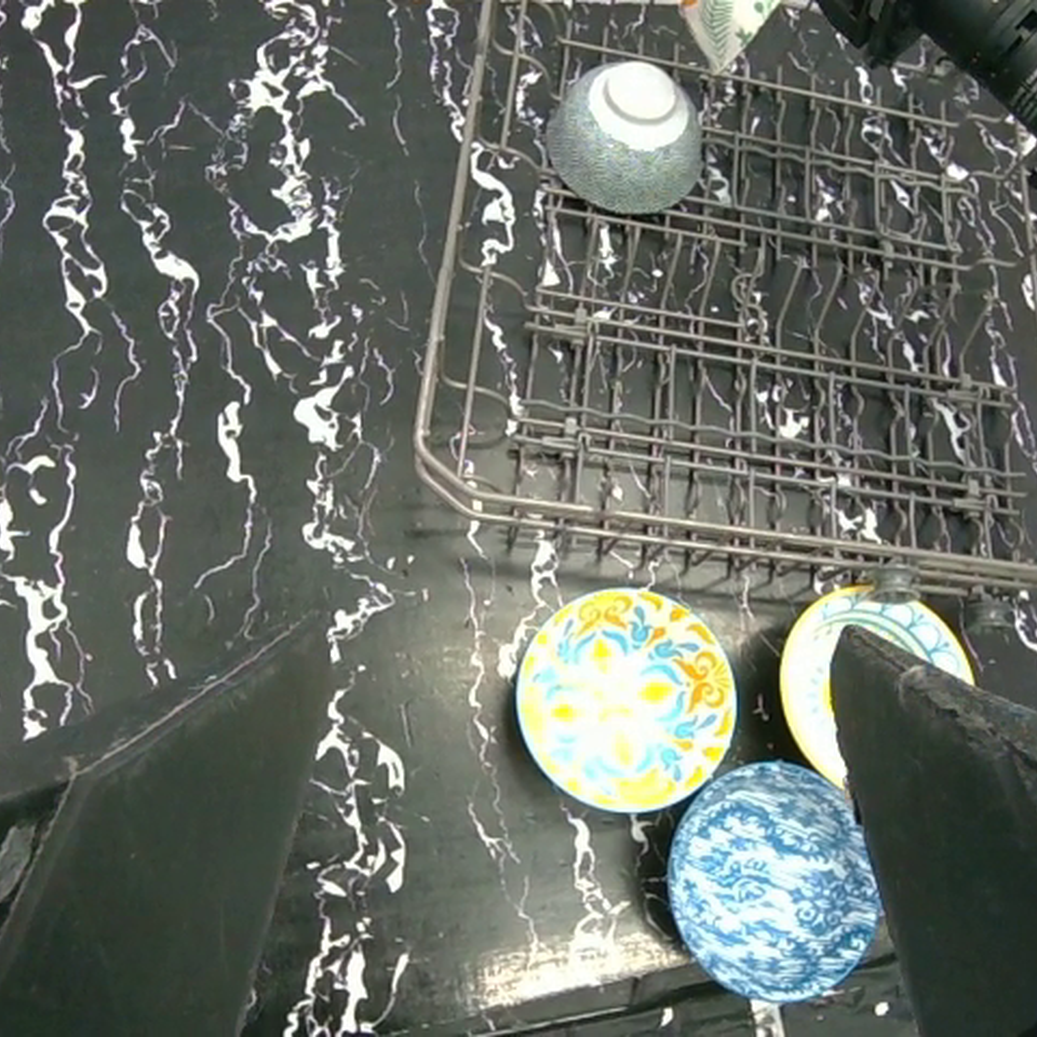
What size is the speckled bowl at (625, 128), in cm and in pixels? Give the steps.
Actual size ≈ 10.7 cm
Opposite edges: (547, 137), (698, 137)
Apparent size = 698 - 547 = 151 px
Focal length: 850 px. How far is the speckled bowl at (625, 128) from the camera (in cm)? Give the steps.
Distance = focal length * actual size / apparent size = 850 * 10.7 / 151 = 60.2 cm
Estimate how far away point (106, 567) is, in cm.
48.1
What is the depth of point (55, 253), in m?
0.531
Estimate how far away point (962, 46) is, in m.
0.454
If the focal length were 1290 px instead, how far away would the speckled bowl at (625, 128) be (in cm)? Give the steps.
Distance = focal length * actual size / apparent size = 1290 * 10.7 / 151 = 91.4 cm
